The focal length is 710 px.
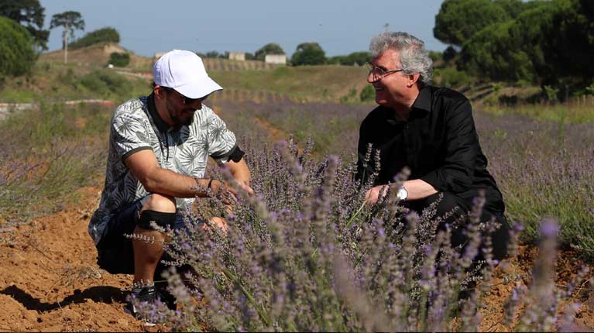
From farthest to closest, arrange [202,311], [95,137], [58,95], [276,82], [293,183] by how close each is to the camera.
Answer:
1. [276,82]
2. [58,95]
3. [95,137]
4. [293,183]
5. [202,311]

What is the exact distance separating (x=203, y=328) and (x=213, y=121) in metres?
1.23

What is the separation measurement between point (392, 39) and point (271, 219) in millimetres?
2106

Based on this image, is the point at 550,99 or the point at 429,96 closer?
the point at 429,96

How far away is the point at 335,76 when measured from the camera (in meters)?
69.3

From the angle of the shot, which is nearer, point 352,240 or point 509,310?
point 509,310

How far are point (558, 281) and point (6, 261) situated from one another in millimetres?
3069

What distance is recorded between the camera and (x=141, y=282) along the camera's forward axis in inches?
117

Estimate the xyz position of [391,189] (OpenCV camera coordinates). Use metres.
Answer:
(0.35, 0.09, 2.62)

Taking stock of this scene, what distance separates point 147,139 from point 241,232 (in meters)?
0.71

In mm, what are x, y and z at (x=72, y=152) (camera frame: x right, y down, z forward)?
(-1971, -120, 6254)

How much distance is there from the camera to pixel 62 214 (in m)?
5.42

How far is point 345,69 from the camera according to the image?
2800 inches

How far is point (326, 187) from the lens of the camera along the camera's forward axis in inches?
60.2

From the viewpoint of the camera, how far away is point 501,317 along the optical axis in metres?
2.83

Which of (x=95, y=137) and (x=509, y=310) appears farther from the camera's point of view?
(x=95, y=137)

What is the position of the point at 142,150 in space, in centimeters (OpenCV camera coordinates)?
(-63, -7, 291)

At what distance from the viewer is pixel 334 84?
6631 centimetres

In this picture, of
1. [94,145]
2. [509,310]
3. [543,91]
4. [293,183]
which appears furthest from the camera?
[543,91]

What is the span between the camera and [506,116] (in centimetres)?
1360

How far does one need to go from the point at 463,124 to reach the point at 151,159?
1390 millimetres

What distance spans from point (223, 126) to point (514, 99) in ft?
98.9

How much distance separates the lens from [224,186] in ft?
9.12
